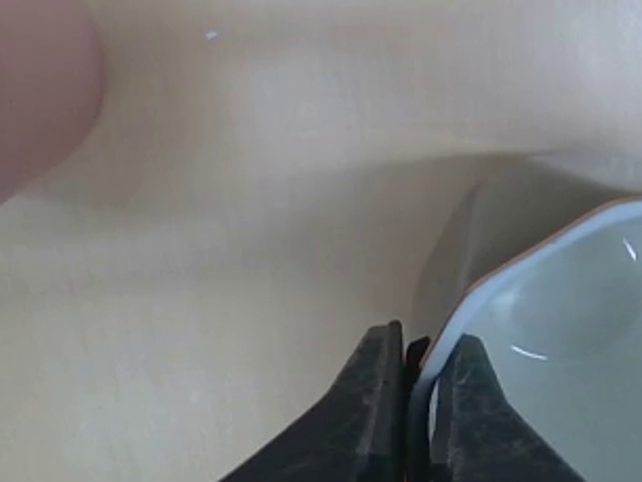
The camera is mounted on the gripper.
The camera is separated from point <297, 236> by 23 cm.
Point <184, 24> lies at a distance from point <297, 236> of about 6 cm.
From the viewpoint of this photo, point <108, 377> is 24 cm away.
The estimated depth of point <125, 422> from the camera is 24 cm.
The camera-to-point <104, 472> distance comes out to 24 cm.
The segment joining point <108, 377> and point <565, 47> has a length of 15 cm.
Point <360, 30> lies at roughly 22 cm from the camera.
